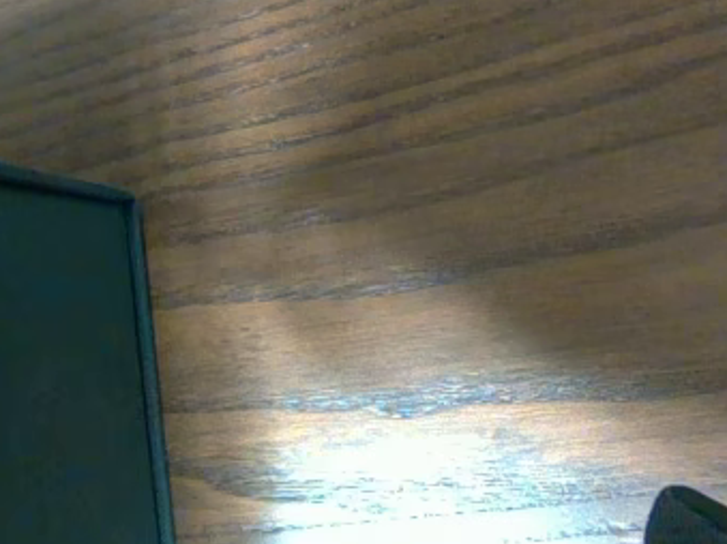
[request] How far back from the lens is point (217, 253)?
[reply] 6.1 inches
[request] how far away is point (526, 474) from point (136, 482)
[reply] 3.2 inches
[request] How do point (37, 393) and point (136, 482) compare, which is closer to the camera?
[reply] Point (37, 393)
[request] Point (185, 333) is how far from the camera?
[reply] 6.2 inches
[request] Give the depth of point (597, 339) relative to the camera.
[reply] 5.3 inches
[request] Give me the depth of point (526, 474).
[reply] 5.4 inches
